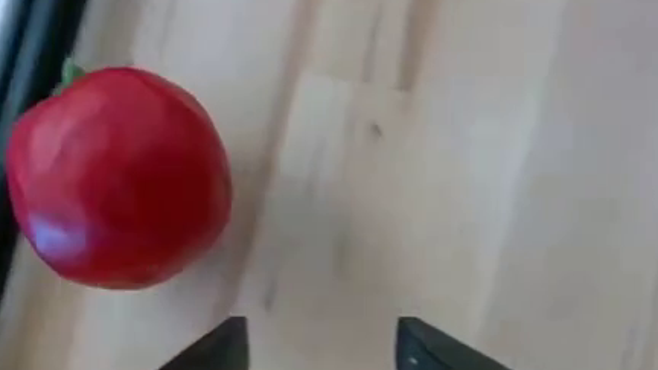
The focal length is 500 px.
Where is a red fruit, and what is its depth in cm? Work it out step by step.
Position in the image: (116, 154)
Opposite edges: (28, 239), (210, 122)
Apparent size = √((210 - 28)² + (239 - 122)²) = 216 px
True size ≈ 6.3 cm
Depth = focal length · true size / apparent size = 500 · 6.3 / 216 = 14.6 cm
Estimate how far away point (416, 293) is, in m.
0.177
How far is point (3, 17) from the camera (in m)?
0.191
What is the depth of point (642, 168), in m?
0.168
